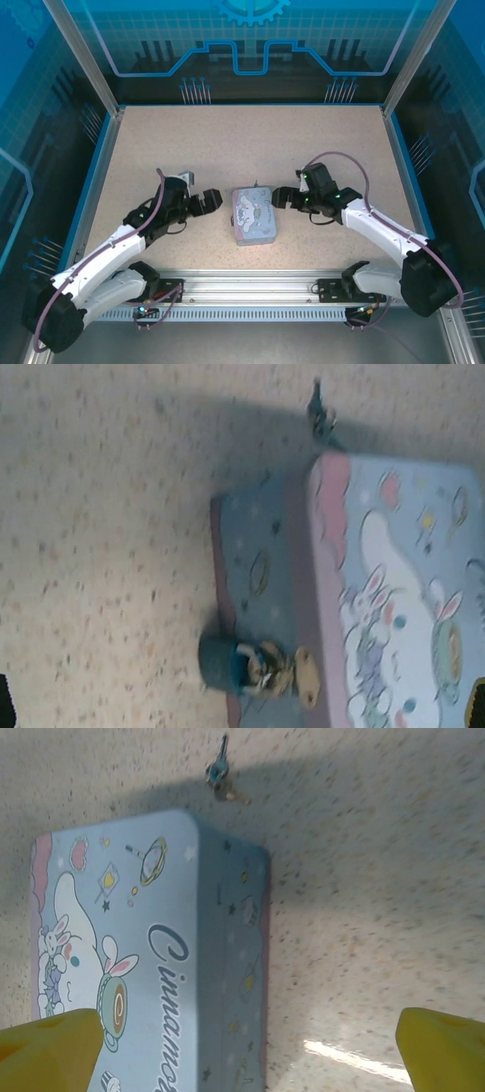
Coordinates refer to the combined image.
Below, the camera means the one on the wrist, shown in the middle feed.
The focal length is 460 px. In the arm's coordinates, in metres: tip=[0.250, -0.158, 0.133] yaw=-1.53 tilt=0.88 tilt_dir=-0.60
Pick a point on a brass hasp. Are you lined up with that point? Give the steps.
Brass hasp: pixel (307, 674)
Spot straight below the gripper: (64, 657)
Offset right in the picture: about 0.074 m
Offset up in the picture: about -0.005 m
Picture right, in the arm's axes = (cos(yaw), sin(yaw)) = (cos(-1.53), sin(-1.53)) = (0.041, -0.999)
Picture up, in the arm's axes = (-sin(yaw), cos(yaw)) = (0.999, 0.041)
Move = offset right * picture right + offset up * picture up = 0.074 * (0.041, -0.999) + (-0.005) * (0.999, 0.041) = (-0.002, -0.074) m
Target = tip + move = (0.250, -0.158) + (-0.002, -0.074) = (0.248, -0.232) m
Distance to move = sqrt((-0.002)^2 + (-0.074)^2) = 0.074 m
Lined up (within 0.02 m)? 0.074 >= 0.02, so no
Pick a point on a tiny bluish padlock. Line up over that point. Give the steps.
Tiny bluish padlock: pixel (232, 666)
Spot straight below the gripper: (64, 657)
Offset right in the picture: about 0.066 m
Offset up in the picture: about -0.005 m
Picture right, in the arm's axes = (cos(yaw), sin(yaw)) = (cos(-1.53), sin(-1.53)) = (0.041, -0.999)
Picture up, in the arm's axes = (-sin(yaw), cos(yaw)) = (0.999, 0.041)
Move = offset right * picture right + offset up * picture up = 0.066 * (0.041, -0.999) + (-0.005) * (0.999, 0.041) = (-0.002, -0.066) m
Target = tip + move = (0.250, -0.158) + (-0.002, -0.066) = (0.248, -0.224) m
Distance to move = sqrt((-0.002)^2 + (-0.066)^2) = 0.066 m
Lined up before moving (within 0.02 m)? 0.066 >= 0.02, so no
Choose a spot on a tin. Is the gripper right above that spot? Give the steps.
Tin: pixel (384, 625)
Spot straight below the gripper: (64, 657)
Offset right in the picture: about 0.107 m
Offset up in the picture: about 0.014 m
Picture right, in the arm's axes = (cos(yaw), sin(yaw)) = (cos(-1.53), sin(-1.53)) = (0.041, -0.999)
Picture up, in the arm's axes = (-sin(yaw), cos(yaw)) = (0.999, 0.041)
Move = offset right * picture right + offset up * picture up = 0.107 * (0.041, -0.999) + 0.014 * (0.999, 0.041) = (0.018, -0.106) m
Target = tip + move = (0.250, -0.158) + (0.018, -0.106) = (0.268, -0.264) m
Distance to move = sqrt(0.018^2 + (-0.106)^2) = 0.108 m
Lined up (within 0.02 m)? 0.108 >= 0.02, so no
